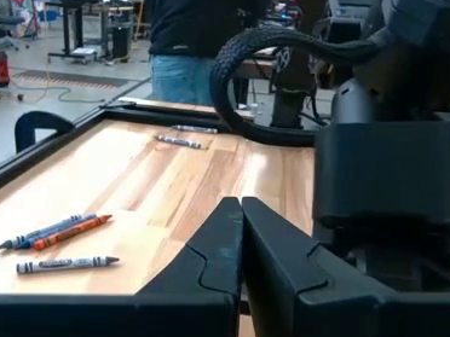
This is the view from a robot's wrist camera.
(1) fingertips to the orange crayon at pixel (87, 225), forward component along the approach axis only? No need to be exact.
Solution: 0.28 m
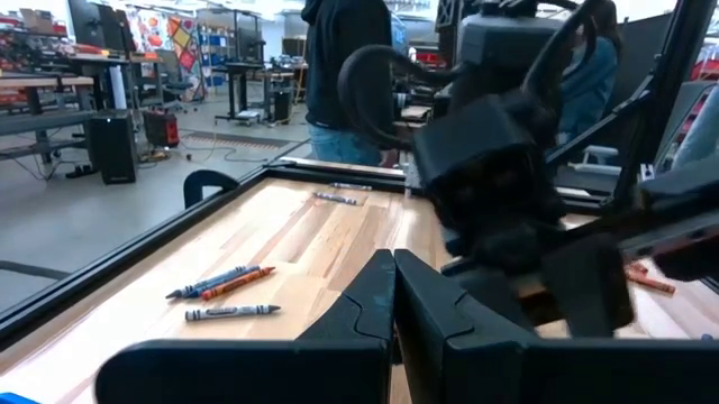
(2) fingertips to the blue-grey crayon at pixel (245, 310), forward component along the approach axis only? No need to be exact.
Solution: 0.22 m
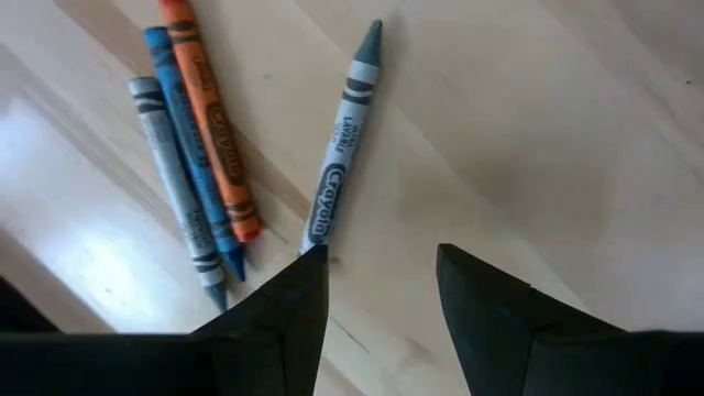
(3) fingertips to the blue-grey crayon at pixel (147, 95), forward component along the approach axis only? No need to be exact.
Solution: 0.03 m
